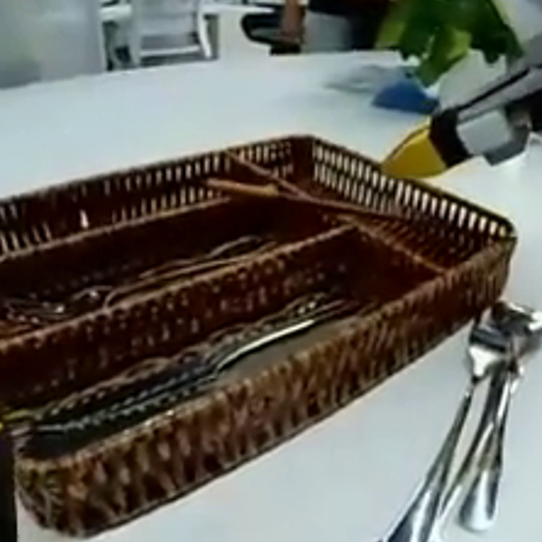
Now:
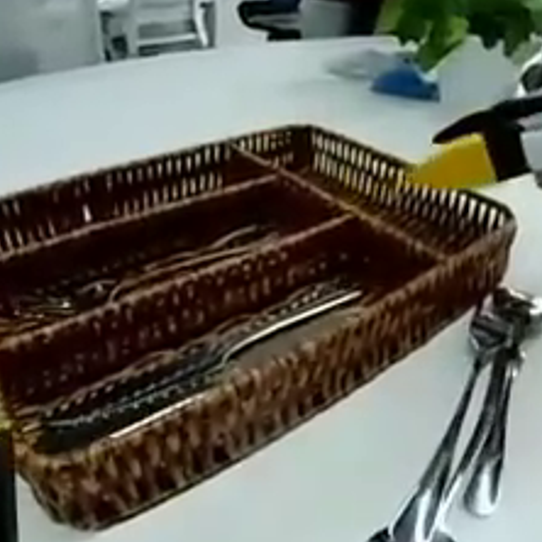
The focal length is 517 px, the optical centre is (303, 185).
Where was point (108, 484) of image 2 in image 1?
[96, 491]
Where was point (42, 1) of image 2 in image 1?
[46, 9]
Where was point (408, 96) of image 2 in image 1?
[410, 111]
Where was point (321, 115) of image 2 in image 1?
[321, 127]
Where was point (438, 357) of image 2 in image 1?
[436, 370]
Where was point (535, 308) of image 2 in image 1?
[535, 322]
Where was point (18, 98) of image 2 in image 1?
[19, 105]
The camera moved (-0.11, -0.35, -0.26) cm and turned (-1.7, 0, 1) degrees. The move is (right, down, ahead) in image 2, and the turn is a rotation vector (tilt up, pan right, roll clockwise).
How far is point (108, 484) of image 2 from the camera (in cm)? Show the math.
Match in image 1: (96, 491)
Lens distortion: too large to triangulate
Estimated depth ≈ 16.9 cm
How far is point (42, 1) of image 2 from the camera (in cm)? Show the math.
Match in image 1: (46, 9)
Lens distortion: too large to triangulate
Estimated depth ≈ 104.1 cm
